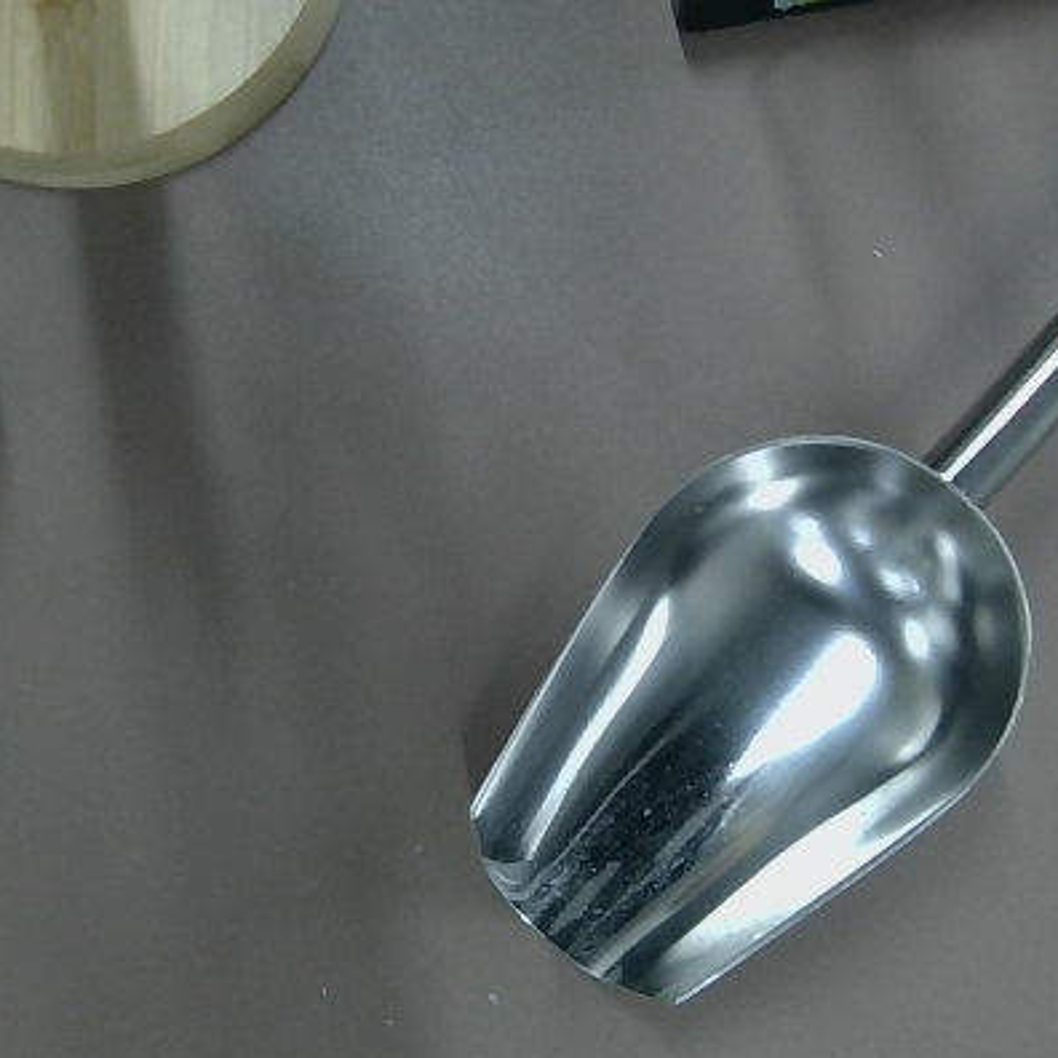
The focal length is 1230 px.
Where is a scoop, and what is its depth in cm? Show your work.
Pixel: (789, 679)
Edges: (774, 444), (1021, 691)
Size in pixels = √((1021 - 774)² + (691 - 444)²) = 349 px
Physical size ≈ 8.0 cm
Distance from the camera = focal length × physical size / size in pixels = 1230 × 8.0 / 349 = 28.2 cm
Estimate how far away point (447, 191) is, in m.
0.34
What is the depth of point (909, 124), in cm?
34.1
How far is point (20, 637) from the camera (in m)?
0.33
